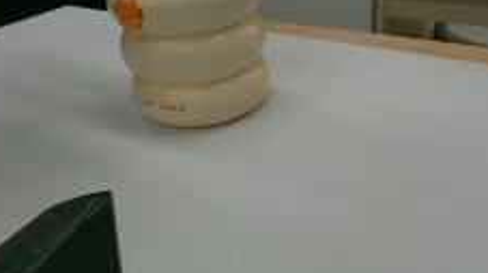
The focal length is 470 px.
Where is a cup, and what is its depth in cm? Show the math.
Pixel: (192, 41)
Edge pixels: (122, 53), (264, 29)
Size in pixels = sqrt((264 - 122)^2 + (53 - 29)^2) = 144 px
True size ≈ 9.6 cm
Depth = focal length * true size / size in pixels = 470 * 9.6 / 144 = 31.3 cm
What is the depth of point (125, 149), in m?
0.31
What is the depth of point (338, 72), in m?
0.40
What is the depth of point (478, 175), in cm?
26.1
